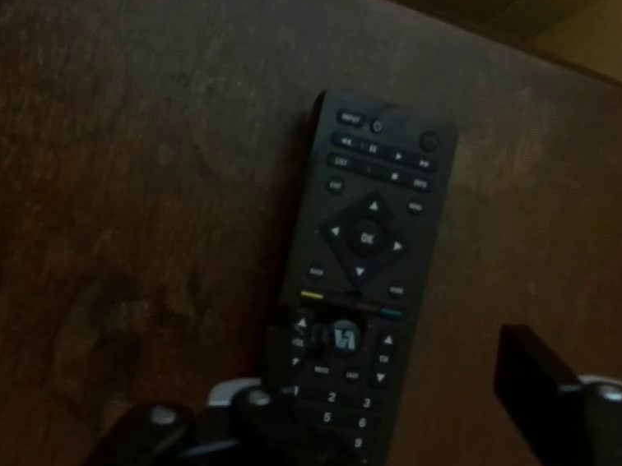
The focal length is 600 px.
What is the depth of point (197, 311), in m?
0.23
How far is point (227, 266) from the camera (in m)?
0.23
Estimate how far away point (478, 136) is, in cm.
25.8
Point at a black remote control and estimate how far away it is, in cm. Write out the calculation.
Position in the image: (384, 149)
Edges: (287, 264), (421, 294)
Size in pixels = √((421 - 287)² + (294 - 264)²) = 137 px
Physical size ≈ 5.2 cm
Distance = focal length · physical size / size in pixels = 600 · 5.2 / 137 = 22.8 cm
